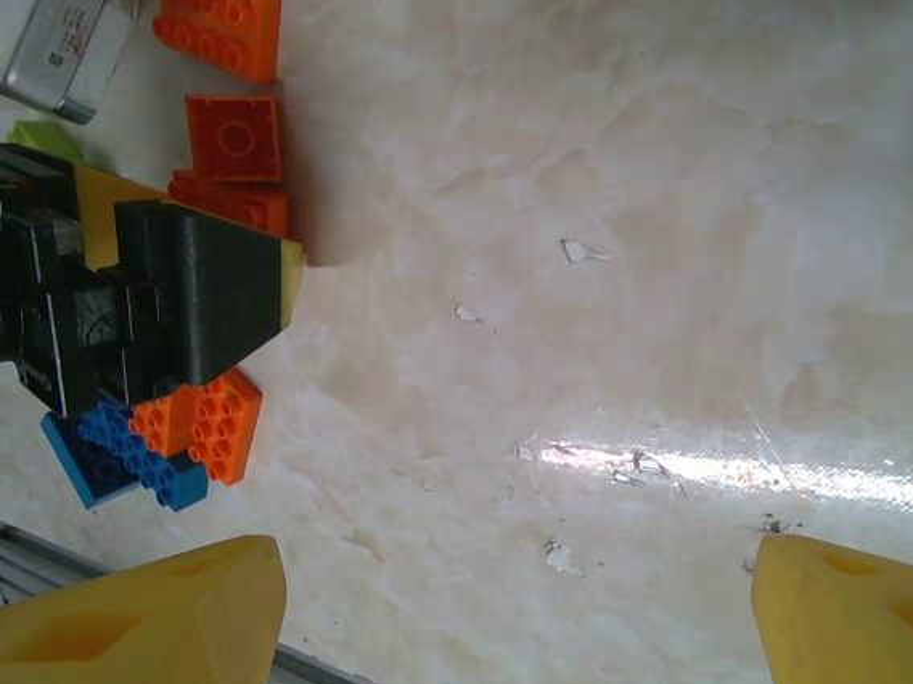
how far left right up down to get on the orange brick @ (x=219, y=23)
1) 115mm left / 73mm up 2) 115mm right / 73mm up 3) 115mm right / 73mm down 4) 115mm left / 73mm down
1)
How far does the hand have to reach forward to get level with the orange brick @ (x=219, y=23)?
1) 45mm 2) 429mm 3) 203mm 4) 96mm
3)
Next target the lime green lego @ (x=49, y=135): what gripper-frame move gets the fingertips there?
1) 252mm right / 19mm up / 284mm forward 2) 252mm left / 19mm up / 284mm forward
2)
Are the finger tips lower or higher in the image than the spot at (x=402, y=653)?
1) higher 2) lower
1)
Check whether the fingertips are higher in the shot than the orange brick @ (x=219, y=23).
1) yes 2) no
2)
